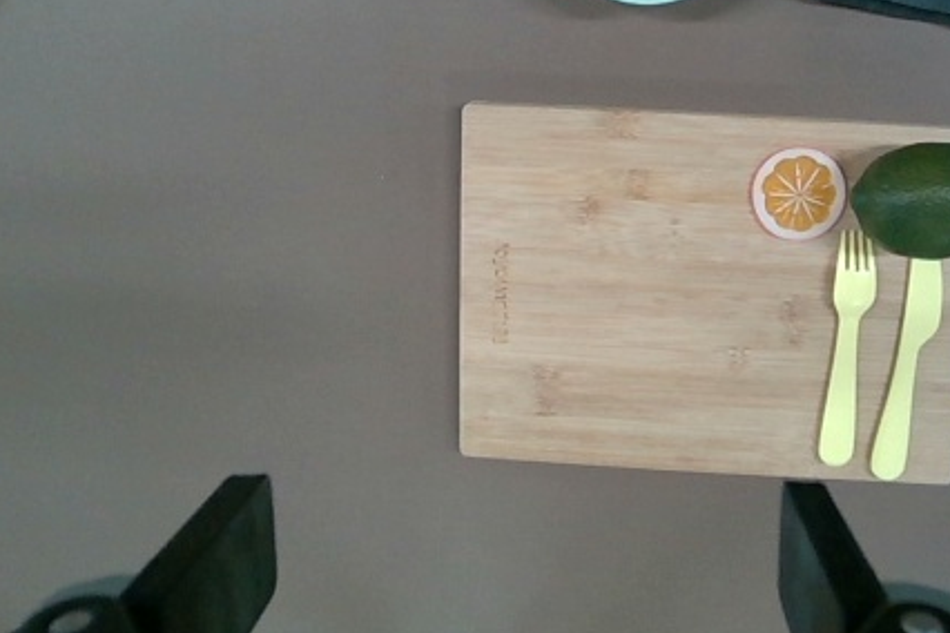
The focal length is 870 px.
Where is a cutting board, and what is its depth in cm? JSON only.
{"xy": [719, 284], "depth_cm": 54.4}
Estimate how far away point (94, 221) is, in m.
0.571
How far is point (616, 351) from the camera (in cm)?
55.8
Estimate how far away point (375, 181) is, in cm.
55.5
